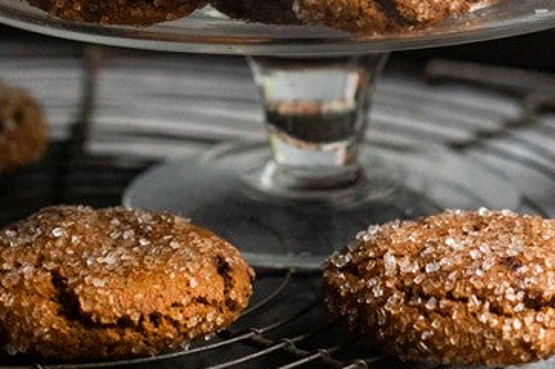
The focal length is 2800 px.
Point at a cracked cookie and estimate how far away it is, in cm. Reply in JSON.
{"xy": [95, 285], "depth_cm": 57.8}
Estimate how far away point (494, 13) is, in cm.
60.0
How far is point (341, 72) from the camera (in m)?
0.671
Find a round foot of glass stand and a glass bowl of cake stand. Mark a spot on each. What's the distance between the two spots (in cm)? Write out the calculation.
Round foot of glass stand: at (315, 170), depth ≈ 68.3 cm
Glass bowl of cake stand: at (293, 57), depth ≈ 65.4 cm
Offset across the image ≈ 2.9 cm
Depth offset = 68.3 − 65.4 = 2.9 cm
Total distance = √(offset across the image² + depth offset²) = √(2.9² + 2.9²) = 4.1 cm
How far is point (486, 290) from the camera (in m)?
0.574
